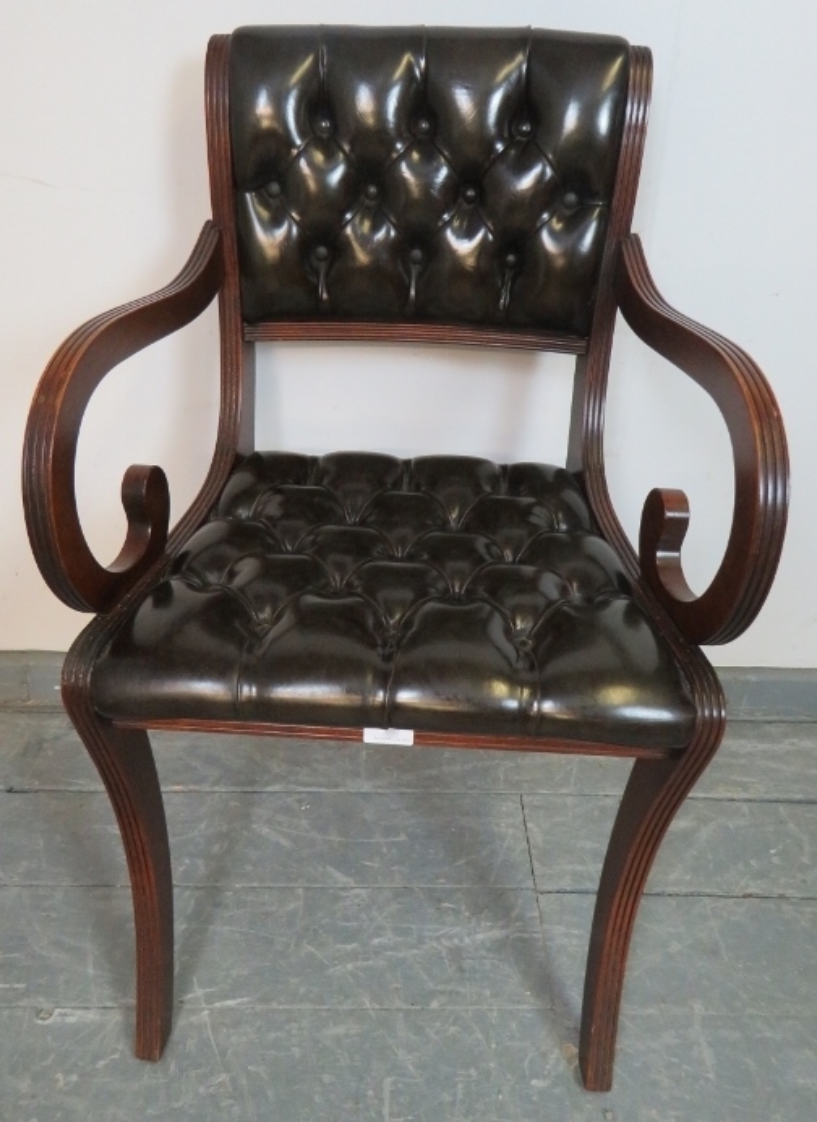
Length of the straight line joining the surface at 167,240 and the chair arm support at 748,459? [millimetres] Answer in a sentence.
The vector from the surface at 167,240 to the chair arm support at 748,459 has a length of 686 mm.

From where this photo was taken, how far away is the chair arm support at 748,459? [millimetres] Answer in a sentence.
Along the camera's viewing axis, the chair arm support at 748,459 is 839 mm out.

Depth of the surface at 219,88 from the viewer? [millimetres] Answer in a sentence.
The camera depth at the surface at 219,88 is 1077 mm.

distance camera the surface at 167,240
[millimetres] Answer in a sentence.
The distance from the camera to the surface at 167,240 is 1249 mm.

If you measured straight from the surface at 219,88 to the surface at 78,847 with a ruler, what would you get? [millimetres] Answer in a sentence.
Between the surface at 219,88 and the surface at 78,847, the distance is 761 mm.

